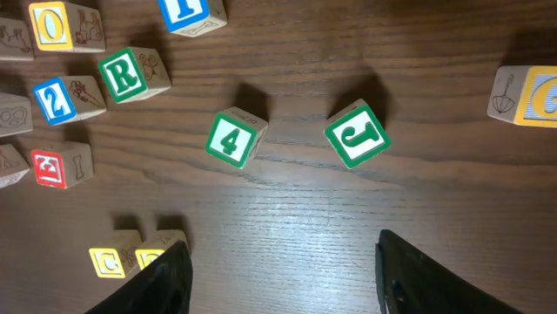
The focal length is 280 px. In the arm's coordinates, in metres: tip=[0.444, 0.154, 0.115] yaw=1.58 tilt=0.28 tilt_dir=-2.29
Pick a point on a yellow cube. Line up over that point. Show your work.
Yellow cube: pixel (165, 238)
Going straight down, the gripper lands at: (311, 164)
Gap right in the image ≈ -0.121 m
Gap up in the image ≈ -0.071 m
Image right, in the arm's axes = (cos(yaw), sin(yaw)) = (cos(1.58), sin(1.58)) = (-0.009, 1.000)
Image up, in the arm's axes = (-sin(yaw), cos(yaw)) = (-1.000, -0.009)
Move = gap right × image right + gap up × image up = -0.121 × (-0.009, 1.000) + (-0.071) × (-1.000, -0.009) = (0.072, -0.120) m
Goal = tip + move = (0.444, 0.154) + (0.072, -0.120) = (0.516, 0.034) m
Length of the move = √(0.072² + (-0.120)²) = 0.140 m
Lined up already (within 0.02 m)? 0.140 ≥ 0.02, so no
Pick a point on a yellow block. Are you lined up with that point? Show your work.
Yellow block: pixel (47, 12)
Going straight down, the gripper lands at: (311, 164)
Gap right in the image ≈ -0.176 m
Gap up in the image ≈ 0.104 m
Image right, in the arm's axes = (cos(yaw), sin(yaw)) = (cos(1.58), sin(1.58)) = (-0.009, 1.000)
Image up, in the arm's axes = (-sin(yaw), cos(yaw)) = (-1.000, -0.009)
Move = gap right × image right + gap up × image up = -0.176 × (-0.009, 1.000) + 0.104 × (-1.000, -0.009) = (-0.102, -0.177) m
Goal = tip + move = (0.444, 0.154) + (-0.102, -0.177) = (0.342, -0.023) m
Length of the move = √((-0.102)² + (-0.177)²) = 0.204 m
Lined up (within 0.02 m)? 0.204 ≥ 0.02, so no
